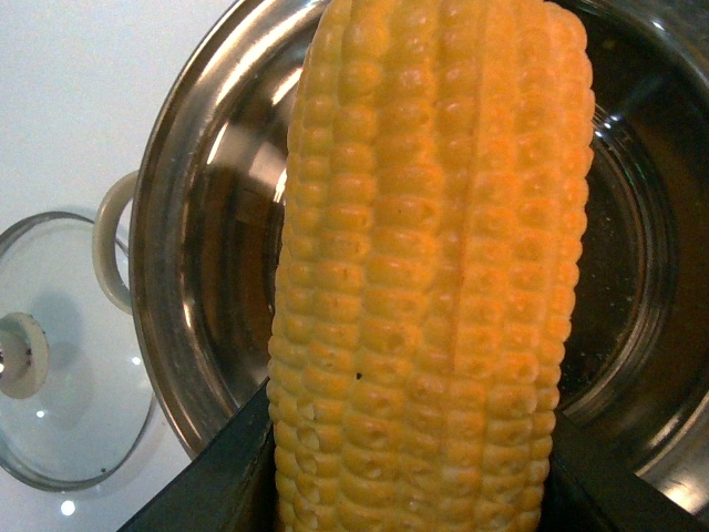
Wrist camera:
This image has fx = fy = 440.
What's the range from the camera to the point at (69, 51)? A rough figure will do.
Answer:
Looks like 38 centimeters.
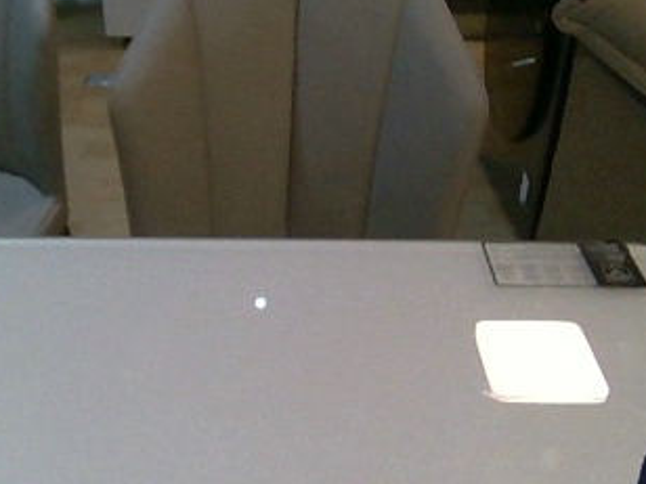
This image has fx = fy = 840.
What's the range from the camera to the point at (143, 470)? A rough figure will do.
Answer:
Looks like 56 centimeters.
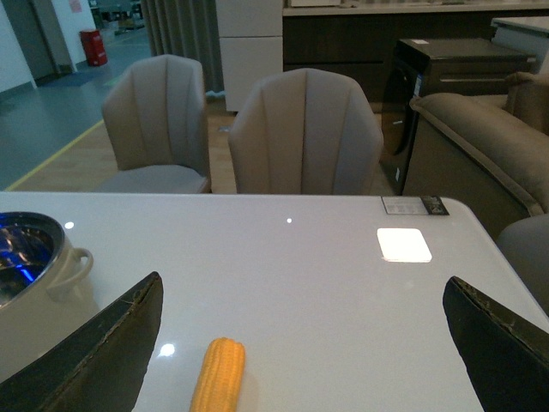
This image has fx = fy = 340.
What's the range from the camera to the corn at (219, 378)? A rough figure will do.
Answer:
Looks like 38 centimeters.
